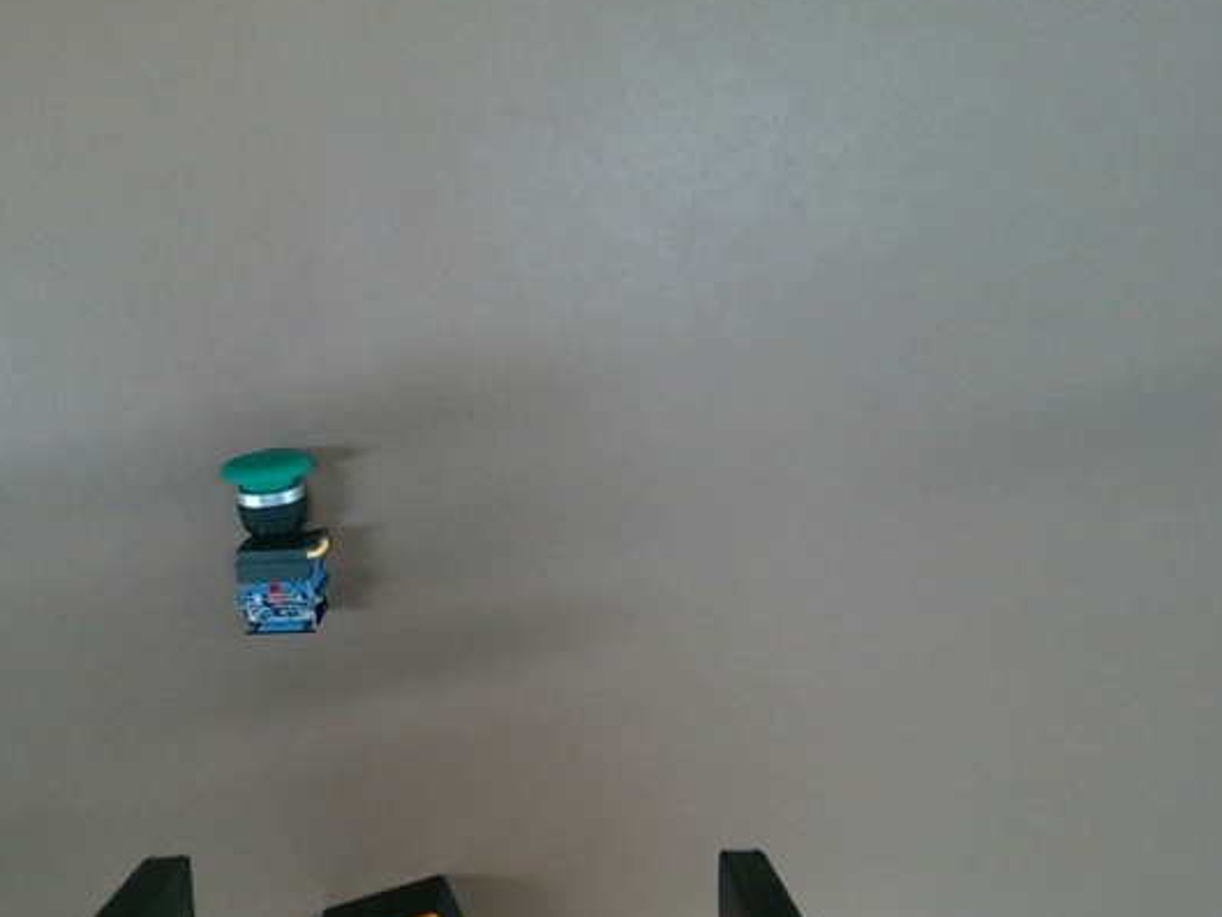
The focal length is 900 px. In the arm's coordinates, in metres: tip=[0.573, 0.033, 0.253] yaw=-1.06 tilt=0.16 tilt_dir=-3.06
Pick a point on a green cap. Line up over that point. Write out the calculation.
Green cap: pixel (276, 470)
Where the gripper would land: (523, 531)
Gap right in the image ≈ -0.104 m
Gap up in the image ≈ 0.034 m
Image right, in the arm's axes = (cos(yaw), sin(yaw)) = (cos(-1.06), sin(-1.06)) = (0.489, -0.872)
Image up, in the arm's axes = (-sin(yaw), cos(yaw)) = (0.872, 0.489)
Move = gap right × image right + gap up × image up = -0.104 × (0.489, -0.872) + 0.034 × (0.872, 0.489) = (-0.021, 0.107) m
Target = tip + move = (0.573, 0.033) + (-0.021, 0.107) = (0.552, 0.140) m
Length of the move = √((-0.021)² + 0.107²) = 0.109 m
Lined up before the move (within 0.02 m)? 0.109 ≥ 0.02, so no
